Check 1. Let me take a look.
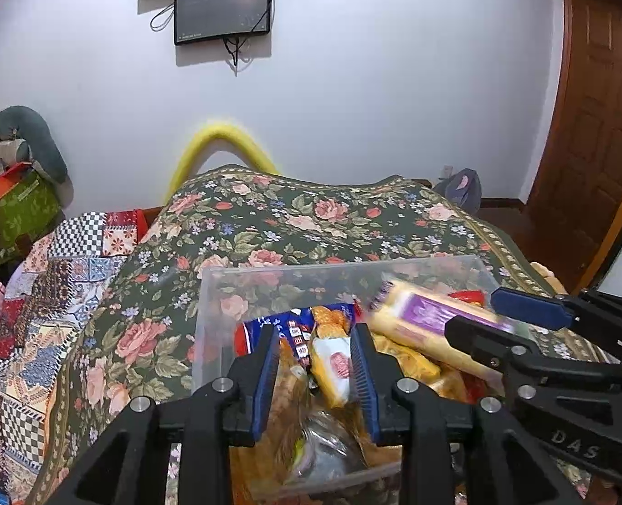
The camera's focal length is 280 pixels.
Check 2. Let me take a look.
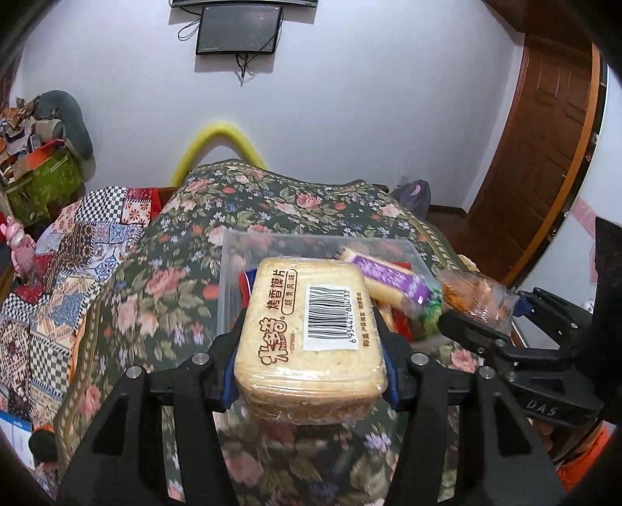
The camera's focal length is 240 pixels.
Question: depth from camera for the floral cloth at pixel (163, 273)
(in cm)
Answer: 29.1 cm

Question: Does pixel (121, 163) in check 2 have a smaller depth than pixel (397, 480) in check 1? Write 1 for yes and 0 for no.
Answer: 0

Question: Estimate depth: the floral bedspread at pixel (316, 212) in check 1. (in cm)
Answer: 49.1 cm

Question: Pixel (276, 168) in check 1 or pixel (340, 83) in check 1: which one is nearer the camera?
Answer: pixel (340, 83) in check 1

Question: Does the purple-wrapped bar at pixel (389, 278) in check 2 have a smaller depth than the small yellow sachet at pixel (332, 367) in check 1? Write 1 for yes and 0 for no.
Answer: 0

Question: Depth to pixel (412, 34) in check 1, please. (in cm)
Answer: 97.0 cm

